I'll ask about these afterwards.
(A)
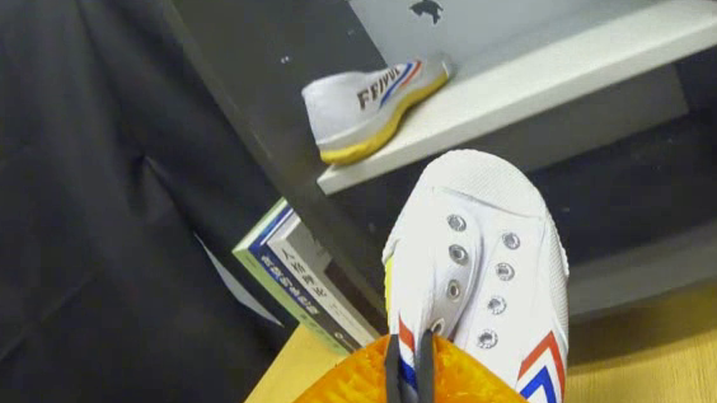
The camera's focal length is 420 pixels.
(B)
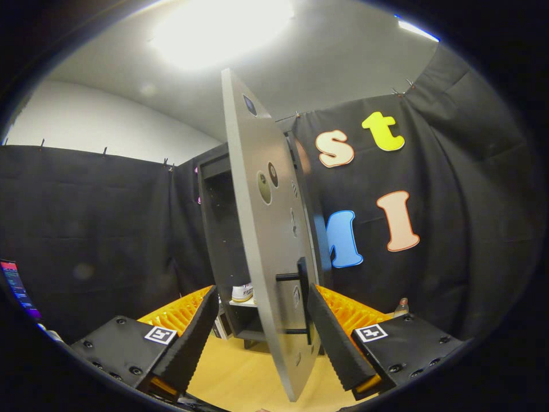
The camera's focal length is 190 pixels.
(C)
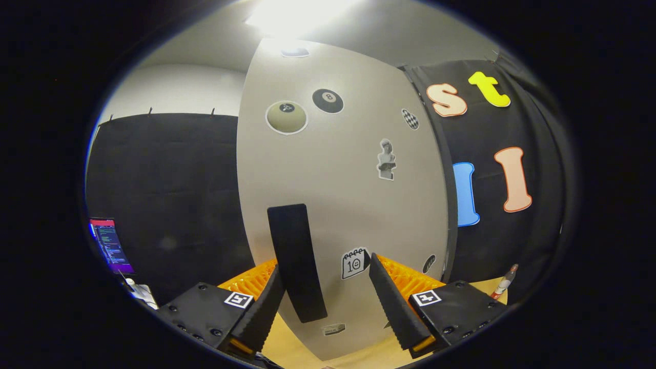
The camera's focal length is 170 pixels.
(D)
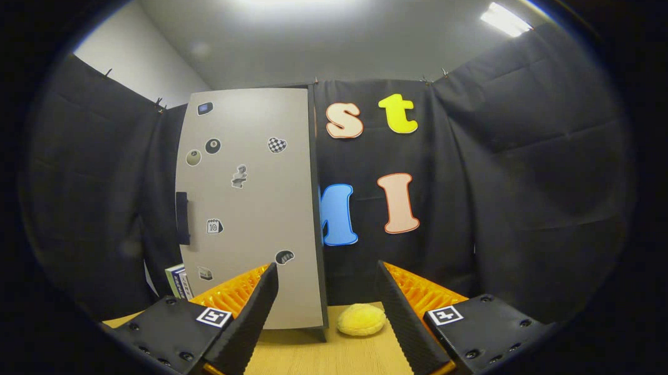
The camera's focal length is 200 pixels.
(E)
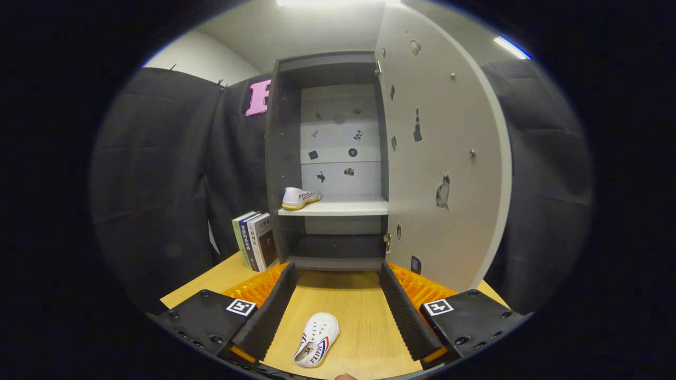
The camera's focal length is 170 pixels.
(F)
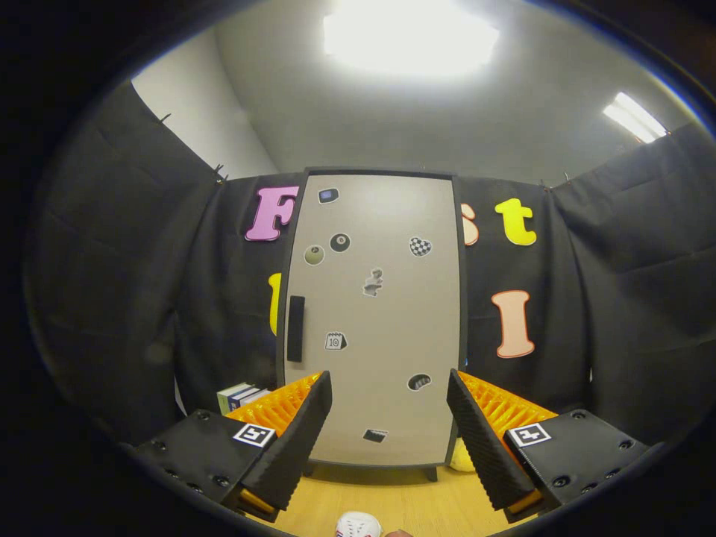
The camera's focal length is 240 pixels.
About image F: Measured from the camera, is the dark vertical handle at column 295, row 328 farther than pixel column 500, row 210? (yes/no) no
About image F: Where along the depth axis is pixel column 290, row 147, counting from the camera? 220.4 cm
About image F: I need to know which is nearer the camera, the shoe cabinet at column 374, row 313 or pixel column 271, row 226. the shoe cabinet at column 374, row 313
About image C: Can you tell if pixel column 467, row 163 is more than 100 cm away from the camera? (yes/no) no
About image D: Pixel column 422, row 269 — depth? 81.6 cm
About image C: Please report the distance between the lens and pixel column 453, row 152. 50.2 cm
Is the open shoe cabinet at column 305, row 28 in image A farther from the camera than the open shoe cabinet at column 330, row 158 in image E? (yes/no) no
